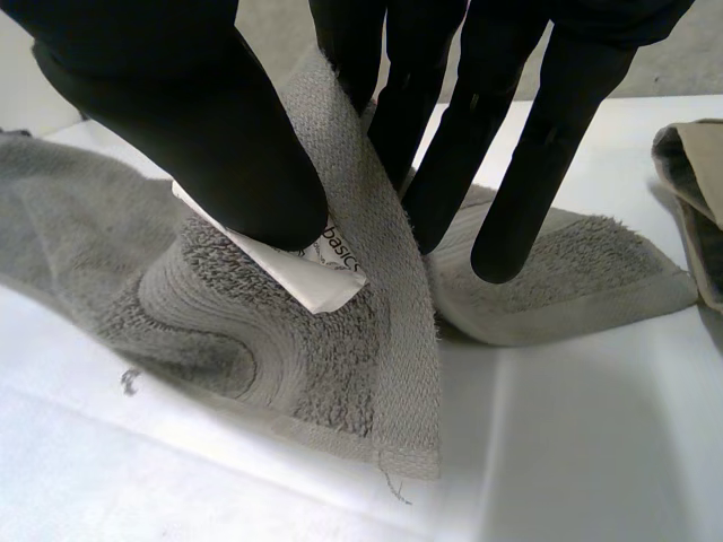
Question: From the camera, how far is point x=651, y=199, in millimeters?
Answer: 309

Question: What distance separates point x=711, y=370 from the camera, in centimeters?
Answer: 19.3

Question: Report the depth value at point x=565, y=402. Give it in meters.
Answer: 0.194

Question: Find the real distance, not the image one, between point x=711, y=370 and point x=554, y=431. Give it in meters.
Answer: 0.077

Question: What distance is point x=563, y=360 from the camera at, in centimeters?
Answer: 21.1

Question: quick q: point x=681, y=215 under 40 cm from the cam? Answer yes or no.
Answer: Yes.

